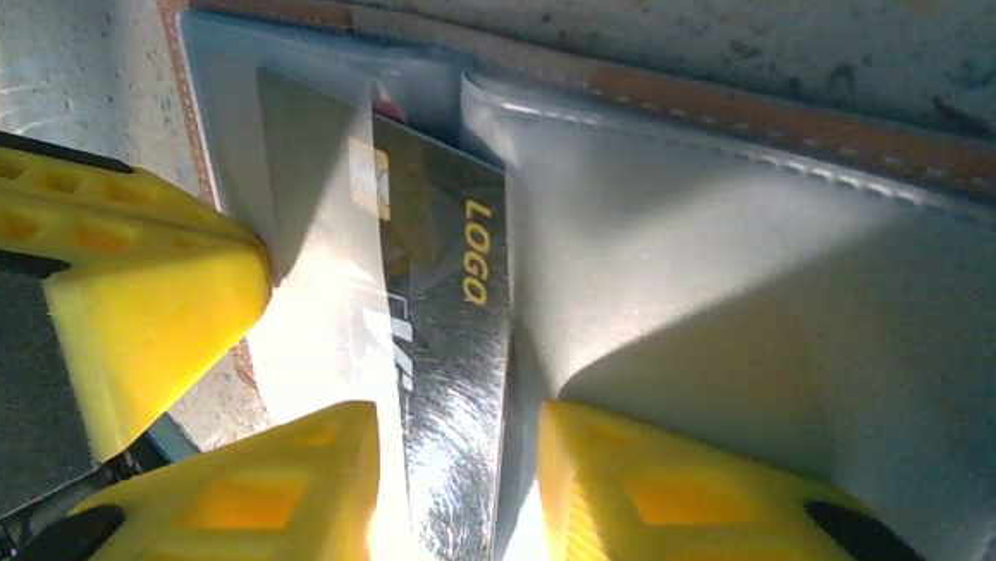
Say the depth of the dark credit card located at x=454, y=315. (Unit: m) No need to be exact. Just the number. 0.10
